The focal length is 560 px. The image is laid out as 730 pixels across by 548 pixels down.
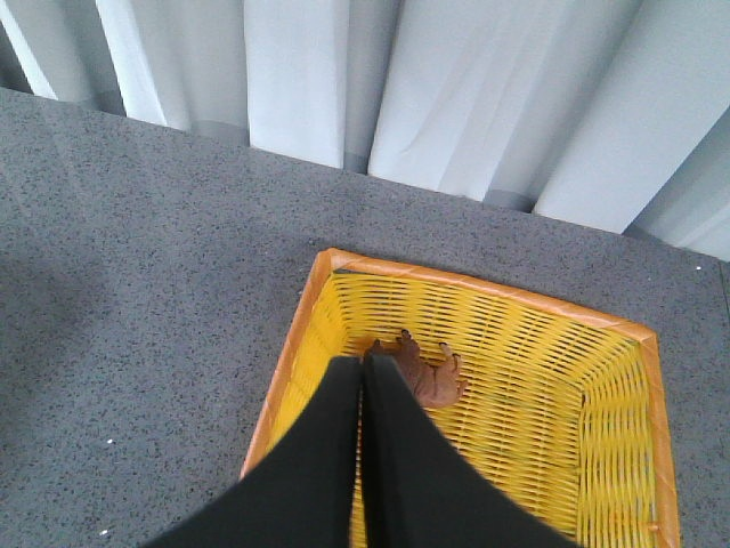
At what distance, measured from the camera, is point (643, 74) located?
434 mm

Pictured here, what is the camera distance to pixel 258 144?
0.597m

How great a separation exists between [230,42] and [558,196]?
0.350 m

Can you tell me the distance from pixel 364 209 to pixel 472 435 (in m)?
0.243

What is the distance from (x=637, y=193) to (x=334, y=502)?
54.9 cm

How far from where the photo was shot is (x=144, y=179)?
557 mm

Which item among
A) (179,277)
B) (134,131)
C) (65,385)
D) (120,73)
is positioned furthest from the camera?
(134,131)

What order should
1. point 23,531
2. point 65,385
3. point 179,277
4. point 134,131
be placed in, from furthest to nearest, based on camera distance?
point 134,131
point 179,277
point 65,385
point 23,531

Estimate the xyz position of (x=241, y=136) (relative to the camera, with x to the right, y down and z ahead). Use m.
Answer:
(-0.129, -0.134, 0.607)

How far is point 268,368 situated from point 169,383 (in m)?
0.079

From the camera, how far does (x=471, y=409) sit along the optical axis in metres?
0.462

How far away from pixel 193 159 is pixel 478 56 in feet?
0.991

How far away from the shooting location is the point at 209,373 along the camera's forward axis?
46.0 centimetres

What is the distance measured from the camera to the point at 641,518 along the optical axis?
0.391 m

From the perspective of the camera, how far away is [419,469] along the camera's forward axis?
72 millimetres

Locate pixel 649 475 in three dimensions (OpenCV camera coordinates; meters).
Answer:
(0.204, 0.152, 0.401)

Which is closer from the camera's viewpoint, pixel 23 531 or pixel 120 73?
pixel 23 531

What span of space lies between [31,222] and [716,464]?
0.634 metres

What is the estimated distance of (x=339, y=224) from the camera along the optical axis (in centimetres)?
55.9

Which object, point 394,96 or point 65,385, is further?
point 394,96

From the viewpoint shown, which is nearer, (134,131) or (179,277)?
(179,277)

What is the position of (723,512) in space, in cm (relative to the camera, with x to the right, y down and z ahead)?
(29.1, 20.2, 45.3)

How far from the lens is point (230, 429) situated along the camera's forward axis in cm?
43.9
